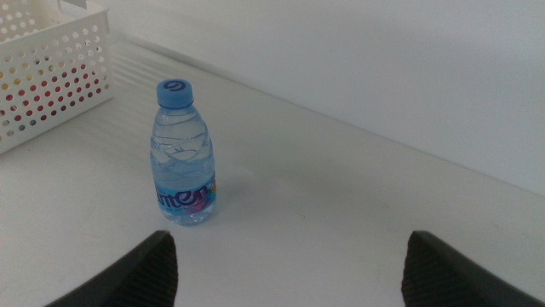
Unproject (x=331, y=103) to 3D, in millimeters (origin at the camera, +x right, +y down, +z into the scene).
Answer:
(96, -80, 626)

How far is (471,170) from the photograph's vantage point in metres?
0.53

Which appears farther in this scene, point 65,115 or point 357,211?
point 65,115

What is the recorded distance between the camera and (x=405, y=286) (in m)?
0.12

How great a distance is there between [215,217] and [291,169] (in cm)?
12.4

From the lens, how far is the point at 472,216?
46.4 cm

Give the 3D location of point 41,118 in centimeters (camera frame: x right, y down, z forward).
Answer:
(-31.7, -4.6, 53.0)

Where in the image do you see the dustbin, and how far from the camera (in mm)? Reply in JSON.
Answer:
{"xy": [47, 72], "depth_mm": 505}

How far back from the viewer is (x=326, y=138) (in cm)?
56.7

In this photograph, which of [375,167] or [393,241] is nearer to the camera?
[393,241]

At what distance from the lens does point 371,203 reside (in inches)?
18.63

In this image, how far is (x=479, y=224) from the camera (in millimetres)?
454

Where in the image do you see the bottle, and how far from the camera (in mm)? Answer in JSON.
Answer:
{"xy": [181, 153], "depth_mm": 376}

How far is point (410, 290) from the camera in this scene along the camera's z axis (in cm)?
11.3

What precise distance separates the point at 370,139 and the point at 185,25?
40.1 cm

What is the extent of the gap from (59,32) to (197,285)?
1.196ft

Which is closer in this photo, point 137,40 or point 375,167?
point 375,167

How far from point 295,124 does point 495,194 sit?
11.20 inches

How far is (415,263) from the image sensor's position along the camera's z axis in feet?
0.36
